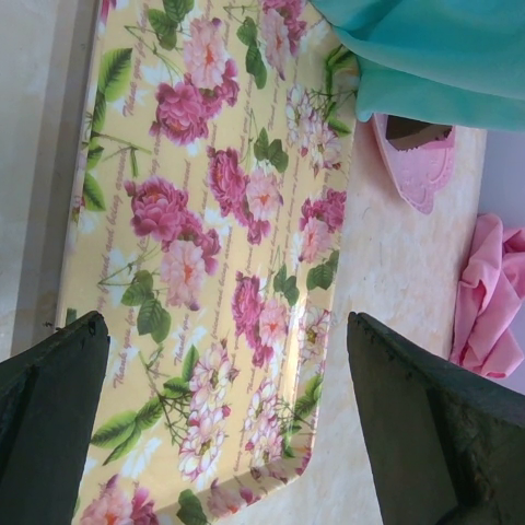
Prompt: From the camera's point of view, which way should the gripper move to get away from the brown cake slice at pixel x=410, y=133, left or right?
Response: Left

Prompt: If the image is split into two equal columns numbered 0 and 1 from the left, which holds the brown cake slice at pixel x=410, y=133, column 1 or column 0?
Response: Column 1

